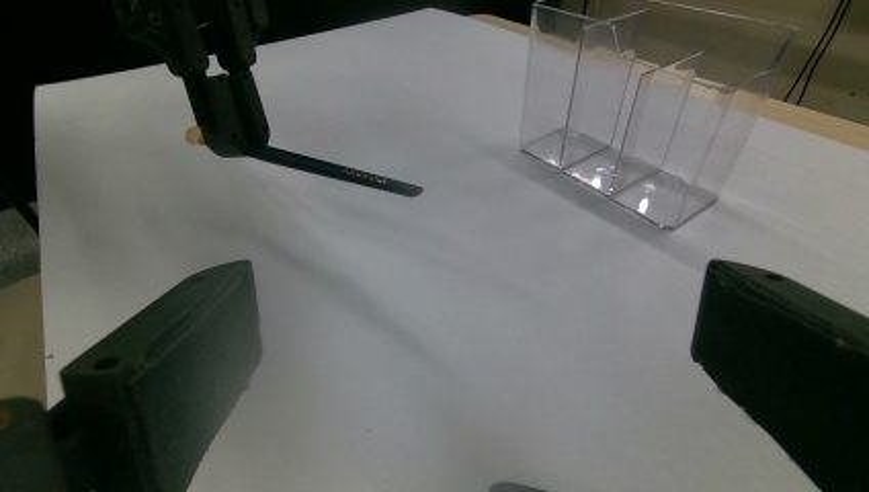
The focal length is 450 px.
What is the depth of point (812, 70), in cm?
118.7
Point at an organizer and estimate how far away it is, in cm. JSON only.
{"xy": [652, 70], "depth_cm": 21.9}
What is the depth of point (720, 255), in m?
0.240
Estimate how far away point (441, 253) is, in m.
0.247
